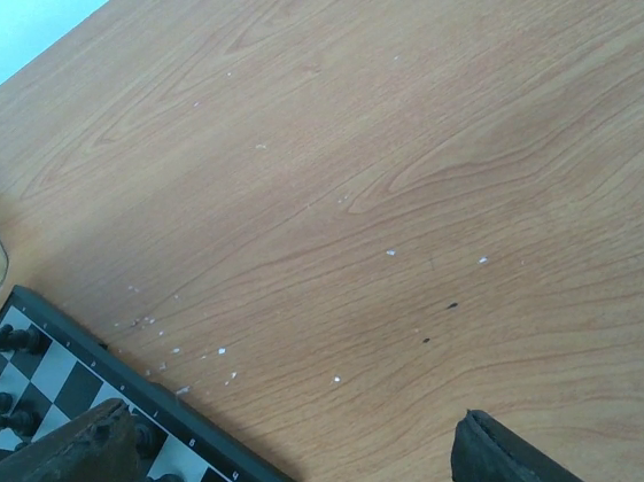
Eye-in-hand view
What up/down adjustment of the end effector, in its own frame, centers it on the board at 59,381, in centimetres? down 13.0
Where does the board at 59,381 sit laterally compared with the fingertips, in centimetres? left 16.0
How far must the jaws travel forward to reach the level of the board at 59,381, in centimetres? 15.9
